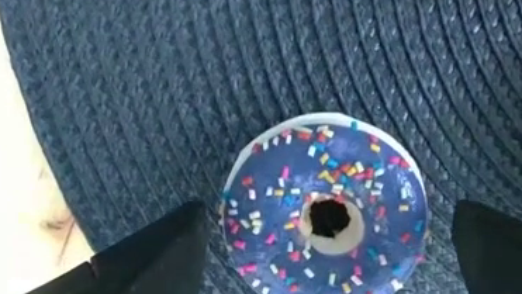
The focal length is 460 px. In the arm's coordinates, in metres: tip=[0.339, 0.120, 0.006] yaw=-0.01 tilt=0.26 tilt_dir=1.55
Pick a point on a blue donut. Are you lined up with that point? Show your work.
Blue donut: at (325, 214)
Where the gripper would land: (339, 223)
Gap right in the image ≈ -0.003 m
Gap up in the image ≈ 0.002 m
Image right, in the arm's axes = (cos(yaw), sin(yaw)) = (cos(-0.01), sin(-0.01)) = (1.000, -0.010)
Image up, in the arm's axes = (-sin(yaw), cos(yaw)) = (0.010, 1.000)
Move = gap right × image right + gap up × image up = -0.003 × (1.000, -0.010) + 0.002 × (0.010, 1.000) = (-0.003, 0.002) m
Target = tip + move = (0.339, 0.120) + (-0.003, 0.002) = (0.336, 0.122) m
Length of the move = √((-0.003)² + 0.002²) = 0.004 m
Lined up (within 0.02 m)? 0.004 < 0.02, so yes
